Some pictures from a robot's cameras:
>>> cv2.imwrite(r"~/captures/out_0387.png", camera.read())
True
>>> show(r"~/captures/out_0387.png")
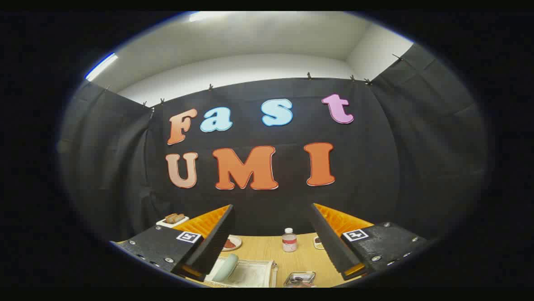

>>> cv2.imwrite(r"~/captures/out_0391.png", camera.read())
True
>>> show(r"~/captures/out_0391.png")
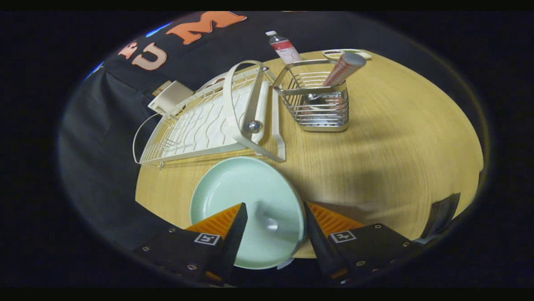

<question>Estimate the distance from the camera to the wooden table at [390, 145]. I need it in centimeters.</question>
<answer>15.2</answer>
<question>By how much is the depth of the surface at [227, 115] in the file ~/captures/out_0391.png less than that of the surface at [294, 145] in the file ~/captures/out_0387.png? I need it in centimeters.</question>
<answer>66.0</answer>
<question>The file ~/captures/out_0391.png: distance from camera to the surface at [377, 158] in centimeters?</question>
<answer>15.5</answer>
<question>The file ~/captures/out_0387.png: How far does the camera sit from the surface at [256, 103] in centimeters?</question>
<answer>87.1</answer>
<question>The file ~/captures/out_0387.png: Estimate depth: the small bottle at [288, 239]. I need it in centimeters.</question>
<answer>52.7</answer>
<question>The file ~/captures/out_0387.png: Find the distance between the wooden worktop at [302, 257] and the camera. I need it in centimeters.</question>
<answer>49.1</answer>
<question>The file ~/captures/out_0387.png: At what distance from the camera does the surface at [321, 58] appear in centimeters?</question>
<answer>146.5</answer>
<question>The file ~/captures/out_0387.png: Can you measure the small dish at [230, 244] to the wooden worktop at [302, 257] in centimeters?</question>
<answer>37.8</answer>
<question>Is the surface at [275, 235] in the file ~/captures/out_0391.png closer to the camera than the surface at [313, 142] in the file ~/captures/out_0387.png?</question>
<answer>Yes</answer>
